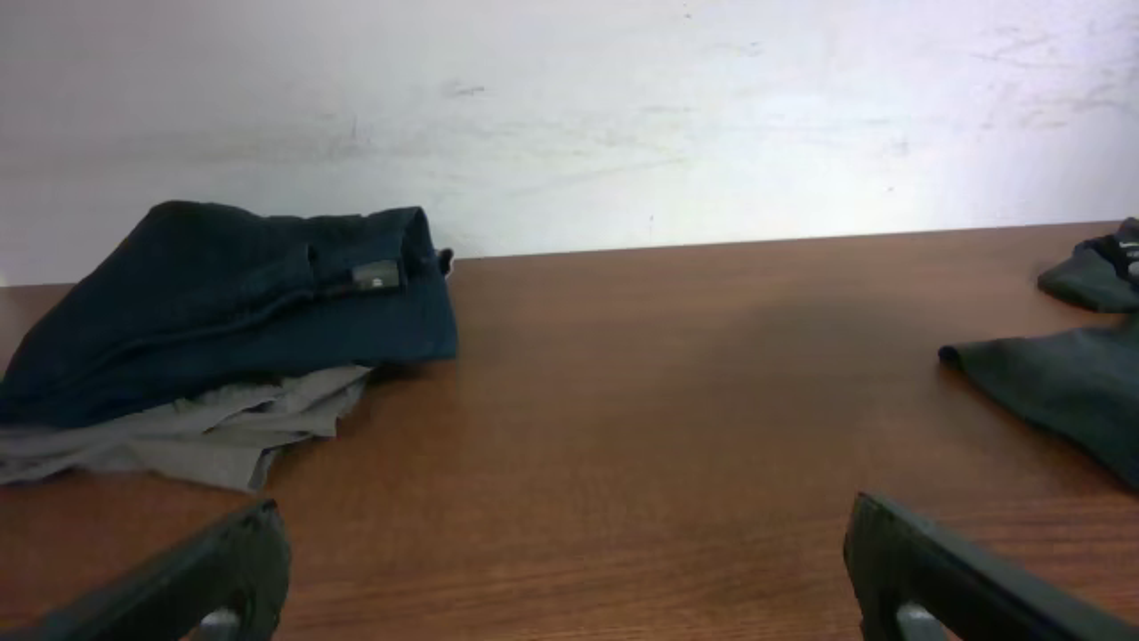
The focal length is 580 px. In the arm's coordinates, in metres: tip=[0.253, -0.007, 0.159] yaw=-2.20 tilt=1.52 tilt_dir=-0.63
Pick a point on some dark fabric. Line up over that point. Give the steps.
Dark fabric: pixel (223, 301)
Spot straight below the gripper: below the picture
Gap right in the picture ~ -0.224 m
Gap up in the picture ~ 0.258 m
Picture right, in the arm's axes = (cos(yaw), sin(yaw)) = (cos(-2.20), sin(-2.20)) = (-0.589, -0.808)
Picture up, in the arm's axes = (-sin(yaw), cos(yaw)) = (0.808, -0.589)
Move = gap right * picture right + gap up * picture up = -0.224 * (-0.589, -0.808) + 0.258 * (0.808, -0.589) = (0.340, 0.029) m
Goal = tip + move = (0.253, -0.007) + (0.340, 0.029) = (0.593, 0.022) m
Length of the move = sqrt(0.340**2 + 0.029**2) = 0.341 m
Lined up to begin with (within 0.02 m)? 0.341 >= 0.02, so no
